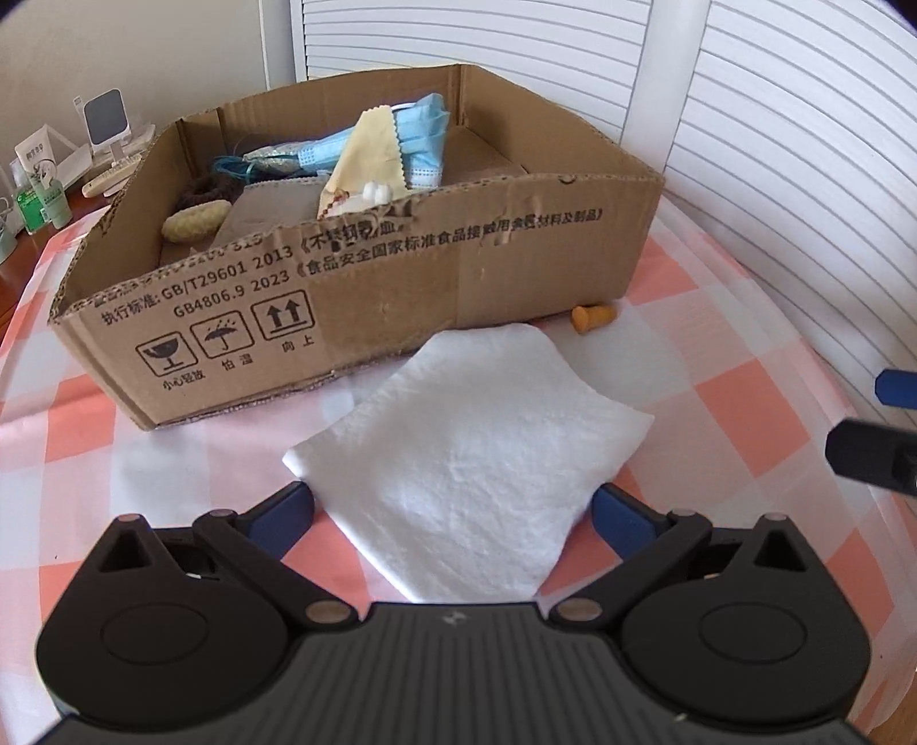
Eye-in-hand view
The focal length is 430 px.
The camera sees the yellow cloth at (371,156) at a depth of 20.8 cm.
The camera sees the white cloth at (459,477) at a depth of 13.8 cm.
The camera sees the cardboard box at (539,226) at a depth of 14.9 cm.
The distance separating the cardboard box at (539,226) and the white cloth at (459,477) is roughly 9.4 cm.
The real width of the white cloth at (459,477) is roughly 8.3 cm.
